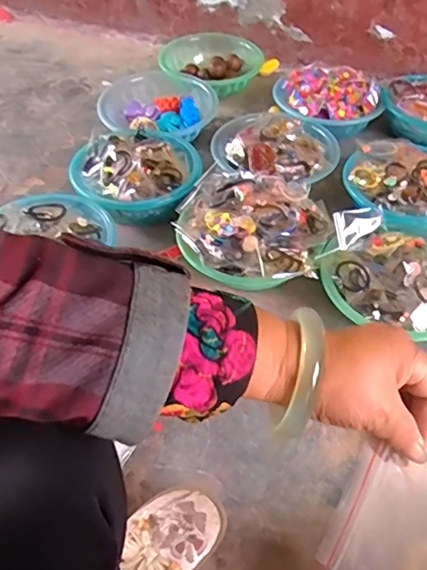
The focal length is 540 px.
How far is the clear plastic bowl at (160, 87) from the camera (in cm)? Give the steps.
Edges: (99, 96), (216, 113)
Real span ≈ 25.2 cm
Span in pixels = √((216 - 99)² + (113 - 96)²) = 118 px
Depth = focal length × real span / span in pixels = 540 × 25.2 / 118 = 115.3 cm
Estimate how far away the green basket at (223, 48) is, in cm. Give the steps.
Edges: (165, 44), (248, 84)
Real span ≈ 21.9 cm
Span in pixels = √((248 - 165)² + (84 - 44)²) = 92 px
Depth = focal length × real span / span in pixels = 540 × 21.9 / 92 = 128.5 cm
